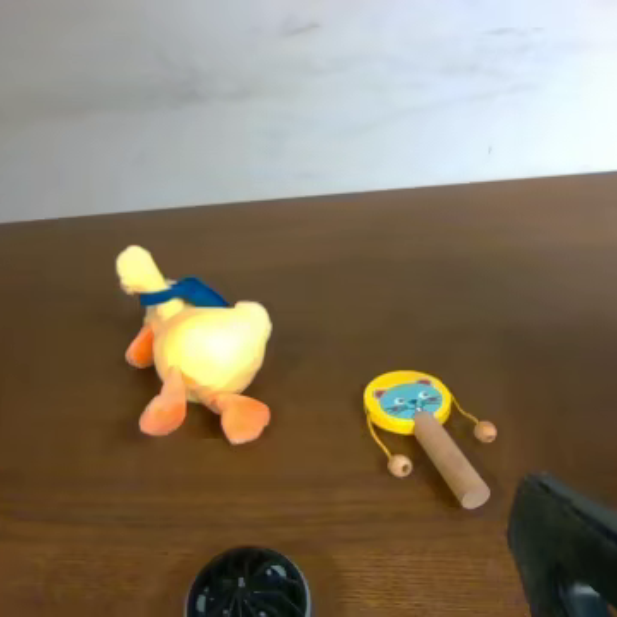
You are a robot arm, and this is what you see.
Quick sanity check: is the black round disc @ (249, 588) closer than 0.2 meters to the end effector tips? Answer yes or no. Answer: Yes
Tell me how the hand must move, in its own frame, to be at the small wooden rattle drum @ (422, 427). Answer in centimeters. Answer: 9.4 centimeters right / 12.1 centimeters down / 17.6 centimeters forward
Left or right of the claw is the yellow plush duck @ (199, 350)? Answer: Left
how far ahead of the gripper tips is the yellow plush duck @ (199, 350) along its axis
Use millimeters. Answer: Approximately 218 millimeters
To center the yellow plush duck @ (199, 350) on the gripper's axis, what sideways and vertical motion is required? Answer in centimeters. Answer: 3.2 centimeters left / 9.6 centimeters down
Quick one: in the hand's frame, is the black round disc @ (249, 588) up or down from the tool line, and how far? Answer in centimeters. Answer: 13.6 centimeters down
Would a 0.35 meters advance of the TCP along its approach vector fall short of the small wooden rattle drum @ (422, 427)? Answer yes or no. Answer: No
